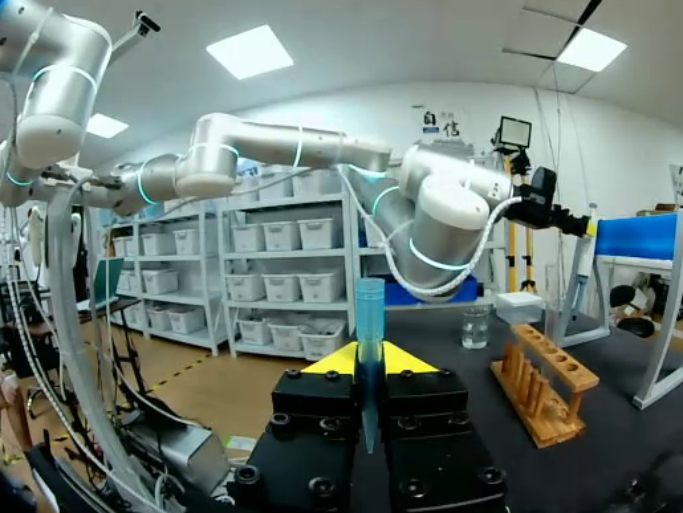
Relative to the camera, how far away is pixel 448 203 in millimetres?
352

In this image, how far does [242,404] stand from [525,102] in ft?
12.169

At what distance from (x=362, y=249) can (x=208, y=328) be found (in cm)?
165.4

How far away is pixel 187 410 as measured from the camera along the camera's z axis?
142.1 centimetres

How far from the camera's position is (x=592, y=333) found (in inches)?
16.54

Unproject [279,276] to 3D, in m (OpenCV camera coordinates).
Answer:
(-0.506, 0.162, 2.229)

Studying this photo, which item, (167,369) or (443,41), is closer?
(443,41)

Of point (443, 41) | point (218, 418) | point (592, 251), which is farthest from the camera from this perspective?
point (443, 41)

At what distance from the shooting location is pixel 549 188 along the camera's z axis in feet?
1.224

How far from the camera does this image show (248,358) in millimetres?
2350

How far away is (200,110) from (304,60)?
1527mm

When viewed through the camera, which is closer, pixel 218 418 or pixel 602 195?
pixel 218 418

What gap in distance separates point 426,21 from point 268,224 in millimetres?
2095

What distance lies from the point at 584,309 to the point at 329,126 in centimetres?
330.5

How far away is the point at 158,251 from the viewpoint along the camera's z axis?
103.64 inches

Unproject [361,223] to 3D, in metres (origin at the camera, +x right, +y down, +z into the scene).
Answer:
(0.151, -0.254, 2.127)

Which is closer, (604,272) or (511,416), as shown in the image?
(511,416)

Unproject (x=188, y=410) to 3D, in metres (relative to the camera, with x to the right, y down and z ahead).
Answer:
(-1.020, 1.001, 1.426)

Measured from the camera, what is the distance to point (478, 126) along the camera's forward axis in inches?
90.09

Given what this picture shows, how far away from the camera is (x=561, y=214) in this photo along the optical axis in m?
0.371

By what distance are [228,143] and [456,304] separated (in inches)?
70.62

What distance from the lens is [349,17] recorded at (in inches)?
59.63

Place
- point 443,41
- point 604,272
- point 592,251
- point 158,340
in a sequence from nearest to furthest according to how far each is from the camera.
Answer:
point 592,251
point 604,272
point 443,41
point 158,340
